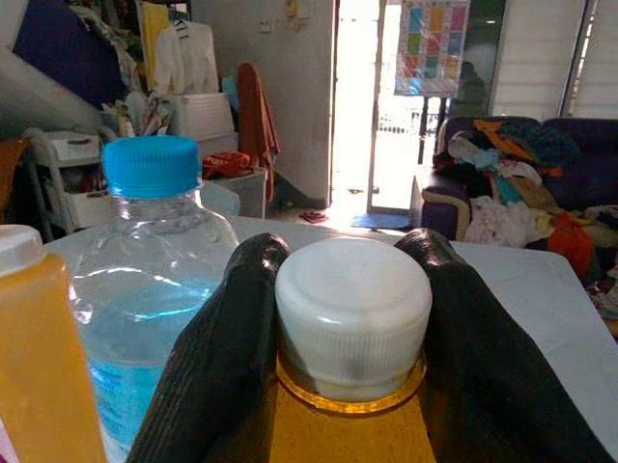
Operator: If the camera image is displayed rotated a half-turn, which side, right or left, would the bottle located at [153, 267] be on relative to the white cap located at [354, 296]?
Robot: right
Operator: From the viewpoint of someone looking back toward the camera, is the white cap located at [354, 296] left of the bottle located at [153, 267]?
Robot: yes
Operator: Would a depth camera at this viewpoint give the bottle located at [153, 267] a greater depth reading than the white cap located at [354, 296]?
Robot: yes
